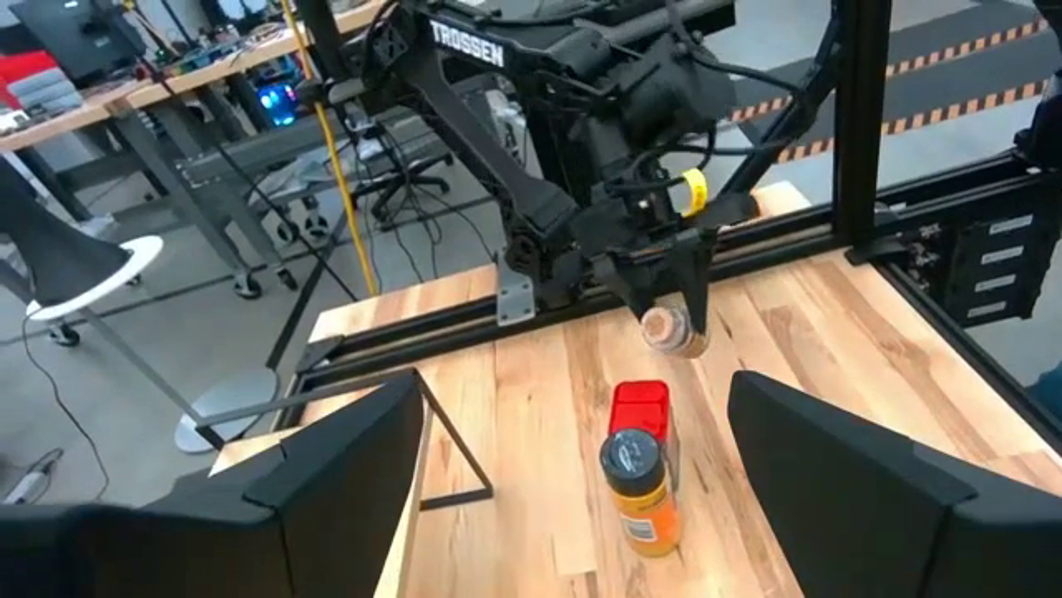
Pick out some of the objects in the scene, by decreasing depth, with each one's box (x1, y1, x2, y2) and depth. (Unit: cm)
1. black office chair: [357, 121, 455, 231], 298.9 cm
2. black computer monitor: [10, 0, 146, 88], 237.6 cm
3. wooden desk: [0, 81, 146, 153], 207.9 cm
4. wooden desk: [126, 0, 382, 108], 183.1 cm
5. wooden desk: [314, 252, 1062, 598], 59.7 cm
6. red container: [609, 380, 670, 445], 45.4 cm
7. orange spice bottle: [601, 429, 680, 556], 37.8 cm

